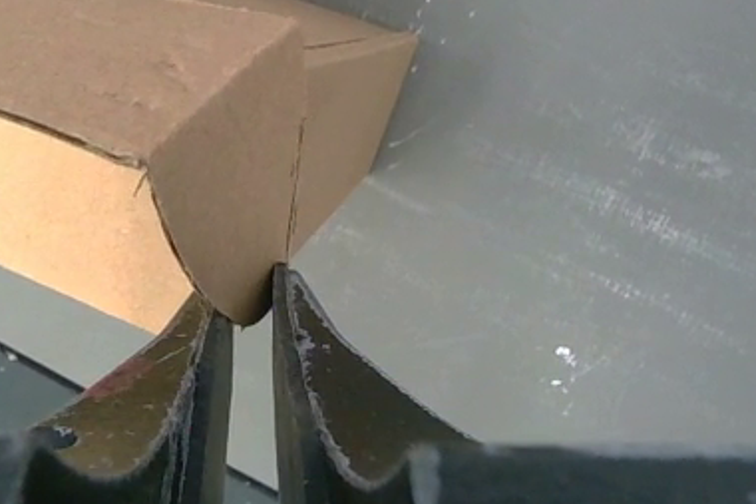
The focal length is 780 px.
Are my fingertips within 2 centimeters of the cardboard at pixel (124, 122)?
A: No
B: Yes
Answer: A: No
